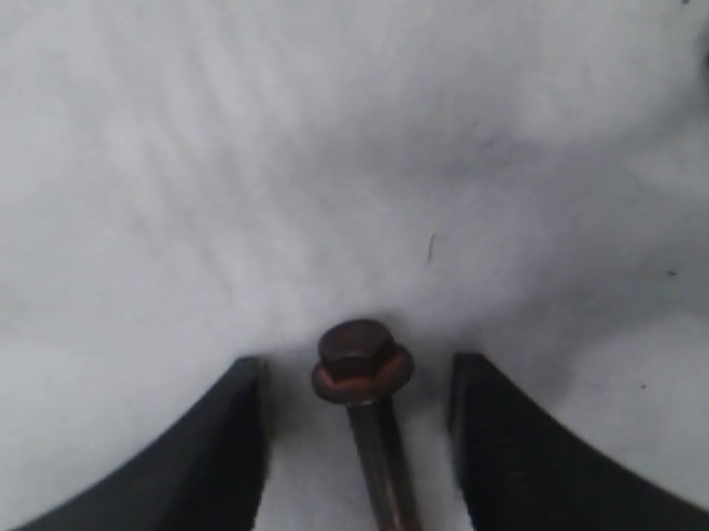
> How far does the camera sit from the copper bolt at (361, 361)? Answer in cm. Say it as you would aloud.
ten centimetres
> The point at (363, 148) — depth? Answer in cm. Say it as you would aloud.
ten centimetres
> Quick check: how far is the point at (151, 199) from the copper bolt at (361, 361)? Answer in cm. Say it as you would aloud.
five centimetres
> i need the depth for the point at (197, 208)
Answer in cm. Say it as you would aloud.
eleven centimetres
